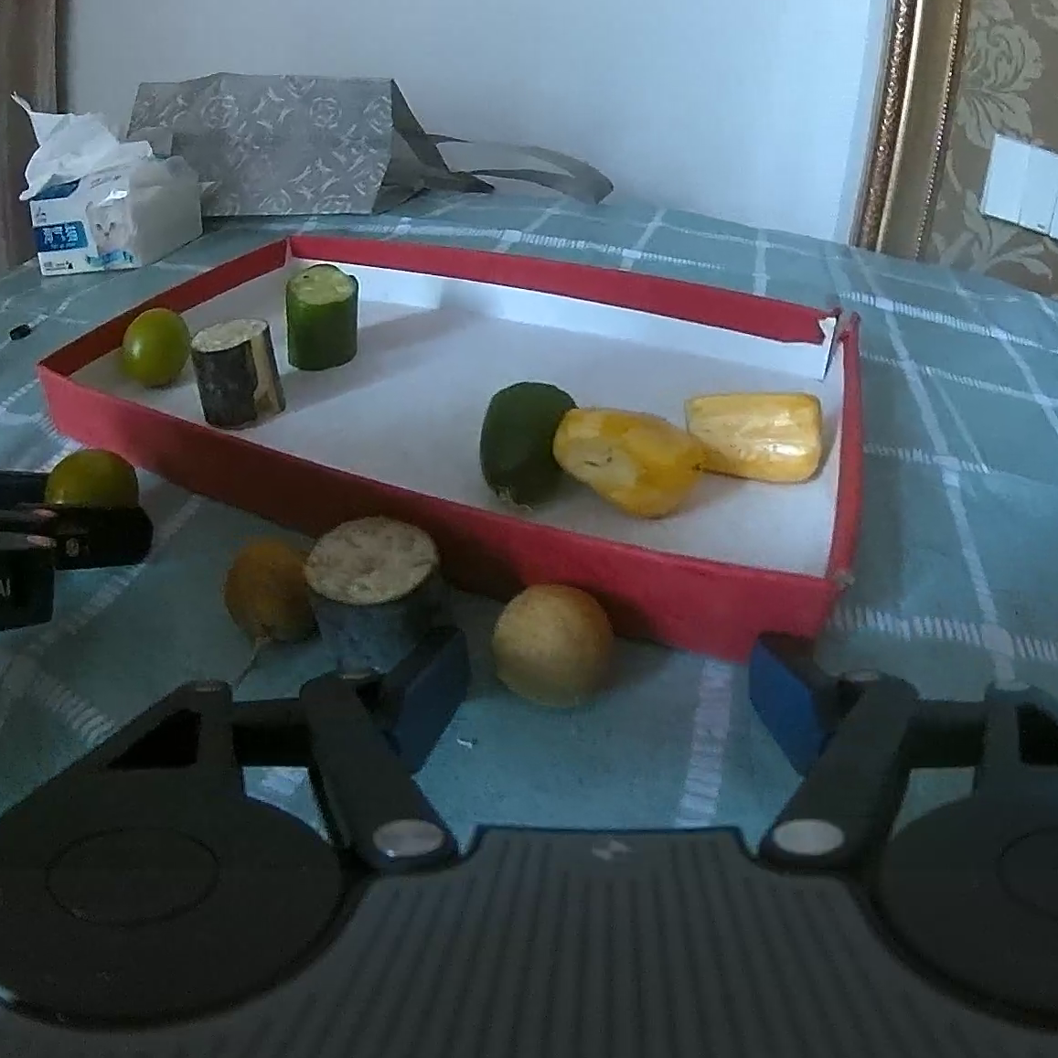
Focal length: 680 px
Question: The yellow fruit less wide than 0.46 inches?
[A] No
[B] Yes
Answer: A

